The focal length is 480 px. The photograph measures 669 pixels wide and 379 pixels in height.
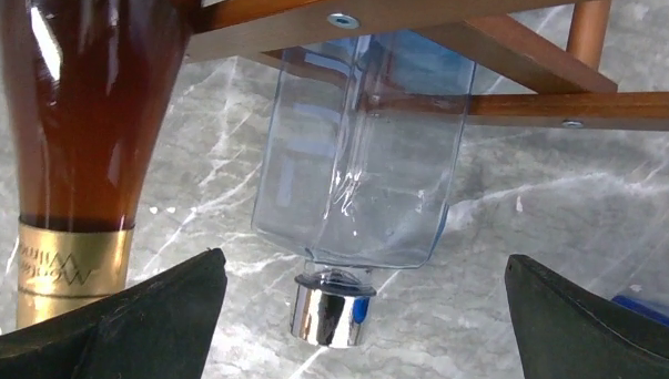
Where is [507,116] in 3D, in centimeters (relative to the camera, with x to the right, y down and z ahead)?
(6.9, -2.9, 18.6)

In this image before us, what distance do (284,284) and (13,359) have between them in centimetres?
20.9

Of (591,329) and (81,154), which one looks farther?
(81,154)

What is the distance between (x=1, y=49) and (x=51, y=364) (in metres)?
0.10

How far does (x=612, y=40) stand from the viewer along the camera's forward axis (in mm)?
248

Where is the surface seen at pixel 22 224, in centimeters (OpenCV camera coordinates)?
(-8.9, 1.0, 14.6)

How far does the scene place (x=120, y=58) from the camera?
136mm

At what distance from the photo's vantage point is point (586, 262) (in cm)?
24.8

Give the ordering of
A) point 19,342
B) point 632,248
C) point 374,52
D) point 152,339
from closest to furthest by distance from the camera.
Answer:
point 19,342
point 152,339
point 374,52
point 632,248

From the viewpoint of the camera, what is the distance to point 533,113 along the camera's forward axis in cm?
17.6

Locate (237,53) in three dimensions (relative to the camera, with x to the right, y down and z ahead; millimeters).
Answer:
(-33, -47, 172)

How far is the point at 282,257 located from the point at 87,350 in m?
0.19

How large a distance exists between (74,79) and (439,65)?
0.12m

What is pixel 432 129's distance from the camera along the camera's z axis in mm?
185

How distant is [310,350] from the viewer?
10.73 inches

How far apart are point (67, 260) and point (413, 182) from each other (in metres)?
0.12

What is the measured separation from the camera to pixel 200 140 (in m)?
0.28

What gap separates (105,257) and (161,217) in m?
0.14

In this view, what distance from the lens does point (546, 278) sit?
110 mm

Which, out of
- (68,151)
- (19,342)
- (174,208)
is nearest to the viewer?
(19,342)

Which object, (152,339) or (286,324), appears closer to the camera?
(152,339)

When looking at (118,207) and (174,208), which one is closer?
(118,207)

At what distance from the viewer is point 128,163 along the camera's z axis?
14.8 centimetres
